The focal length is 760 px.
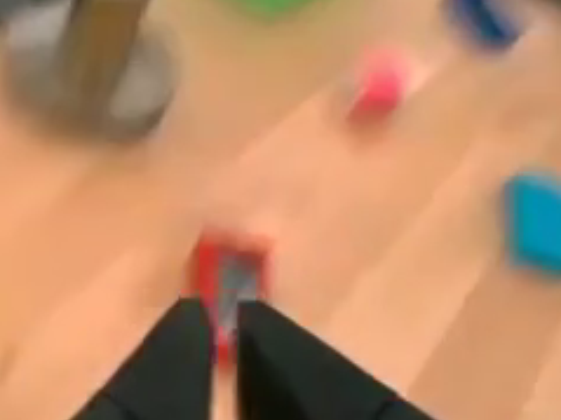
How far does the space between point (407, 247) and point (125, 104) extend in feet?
0.556

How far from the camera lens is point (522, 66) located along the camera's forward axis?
59.1cm

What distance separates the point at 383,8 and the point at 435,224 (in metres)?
0.209

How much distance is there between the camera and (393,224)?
0.435 meters

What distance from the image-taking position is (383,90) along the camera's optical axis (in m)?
0.475

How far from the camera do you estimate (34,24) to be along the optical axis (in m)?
0.405

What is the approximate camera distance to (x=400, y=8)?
1.940 ft

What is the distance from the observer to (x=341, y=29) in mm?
545

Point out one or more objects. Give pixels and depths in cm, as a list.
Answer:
- red block (226, 266): 35.6 cm

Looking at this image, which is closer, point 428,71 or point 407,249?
point 407,249

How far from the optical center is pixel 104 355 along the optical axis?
1.039 feet

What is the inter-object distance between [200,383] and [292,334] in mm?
19

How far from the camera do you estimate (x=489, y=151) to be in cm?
50.9

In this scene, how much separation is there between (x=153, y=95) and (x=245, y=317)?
324 mm

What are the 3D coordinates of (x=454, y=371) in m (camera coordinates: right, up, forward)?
(0.080, -0.077, 0.382)

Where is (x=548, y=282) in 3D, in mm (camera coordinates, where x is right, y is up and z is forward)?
(143, -39, 447)

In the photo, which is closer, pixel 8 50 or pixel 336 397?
pixel 336 397
